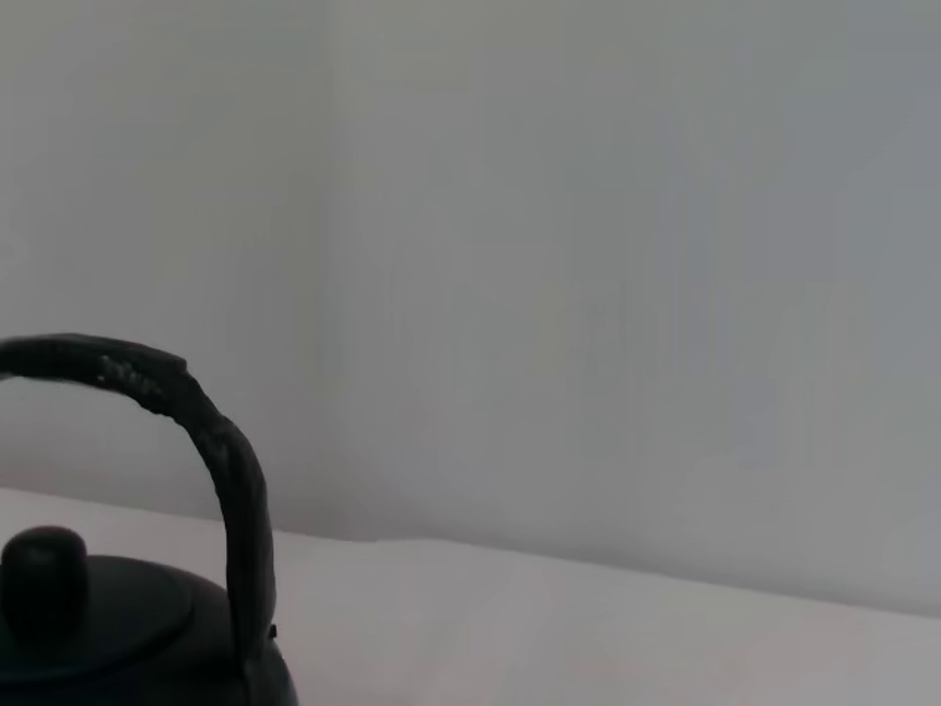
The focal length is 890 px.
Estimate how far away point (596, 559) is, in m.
0.53
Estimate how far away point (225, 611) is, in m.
0.25
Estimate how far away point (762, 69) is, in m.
0.45
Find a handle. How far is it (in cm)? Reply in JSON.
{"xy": [152, 375], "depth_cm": 21.9}
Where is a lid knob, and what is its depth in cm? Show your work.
Position in the image: (44, 596)
Edges: (44, 527), (44, 642)
Size in the image = 642 - 527 = 115 px
Real size: about 2.9 cm
Distance = focal length * real size / size in the image = 890 * 2.9 / 115 = 22.4 cm
